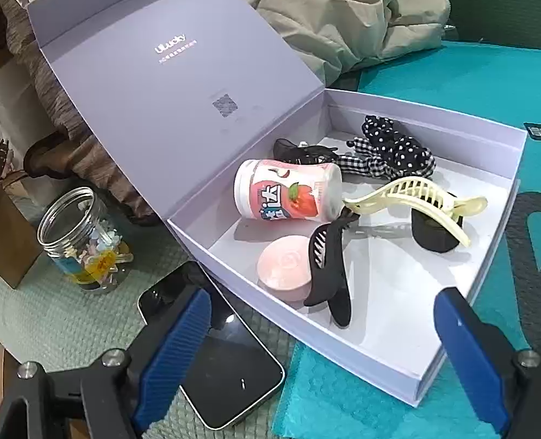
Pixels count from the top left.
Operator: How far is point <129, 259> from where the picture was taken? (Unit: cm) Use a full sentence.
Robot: The estimated depth of point <129, 259> from the camera is 32.5 centimetres.
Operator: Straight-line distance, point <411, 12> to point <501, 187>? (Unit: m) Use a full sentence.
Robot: The vector from point <411, 12> to point <501, 187> has a length of 0.371 metres.
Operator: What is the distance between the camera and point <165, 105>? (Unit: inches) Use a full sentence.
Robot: Point <165, 105> sits 11.1 inches from the camera.
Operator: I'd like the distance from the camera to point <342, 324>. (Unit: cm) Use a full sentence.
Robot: Relative to the camera, point <342, 324> sits at a depth of 21.7 centimetres.
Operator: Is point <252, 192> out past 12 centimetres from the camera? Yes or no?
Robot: Yes.
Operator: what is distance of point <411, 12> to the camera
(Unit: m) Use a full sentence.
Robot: Point <411, 12> appears at a camera distance of 0.439 metres.
